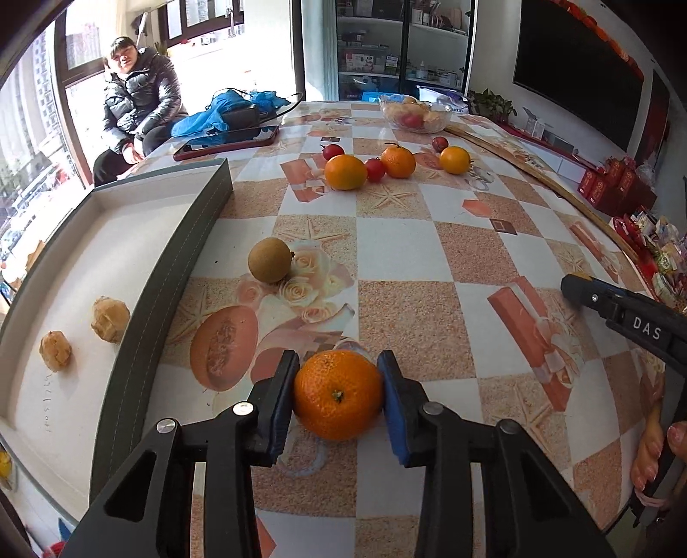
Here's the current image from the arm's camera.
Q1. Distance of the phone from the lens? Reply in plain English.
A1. Around 0.307 m.

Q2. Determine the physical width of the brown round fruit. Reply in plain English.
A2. 0.027 m

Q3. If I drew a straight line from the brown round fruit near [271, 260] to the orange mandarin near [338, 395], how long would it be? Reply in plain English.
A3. About 0.088 m.

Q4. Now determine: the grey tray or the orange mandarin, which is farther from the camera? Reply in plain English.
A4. It's the grey tray.

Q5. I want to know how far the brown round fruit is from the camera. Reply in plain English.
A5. I'd say 0.146 m.

